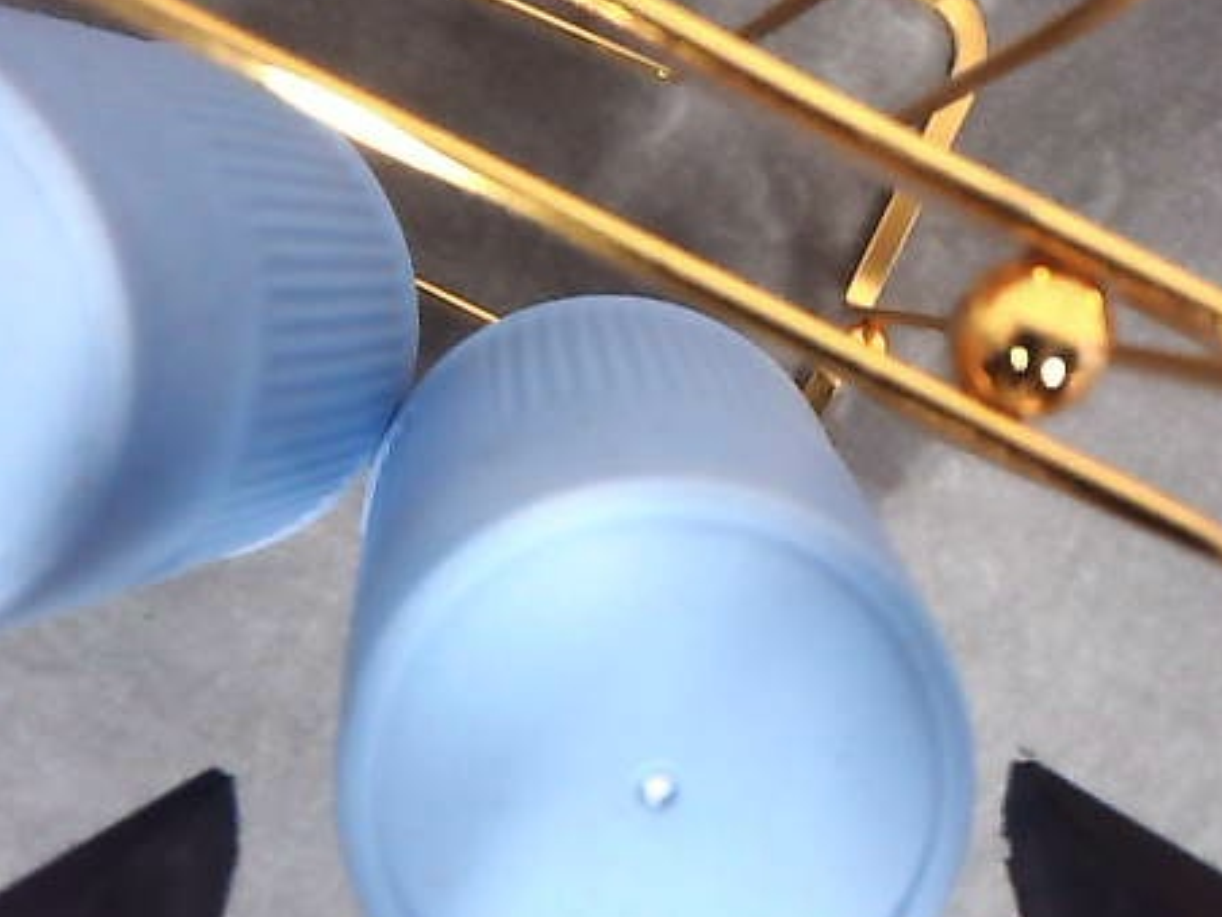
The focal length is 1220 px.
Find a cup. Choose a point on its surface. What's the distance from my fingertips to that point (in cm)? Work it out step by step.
Where the fingertips would meet: pixel (628, 808), depth ~ 12.3 cm
Cup: pixel (655, 742), depth ~ 10.4 cm
Ahead = object depth - fingertip depth = 10.4 - 12.3 = -1.9 cm
Right of the fingertips ~ 0.2 cm
Down from the fingertips ~ -1.0 cm
Straight-line distance = sqrt(ahead**2 + right**2 + down**2) = sqrt((-1.9)**2 + 0.2**2 + (-1.0)**2) = 2.2 cm
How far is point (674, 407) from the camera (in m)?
0.11
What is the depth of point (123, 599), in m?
0.25
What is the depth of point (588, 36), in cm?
22.5
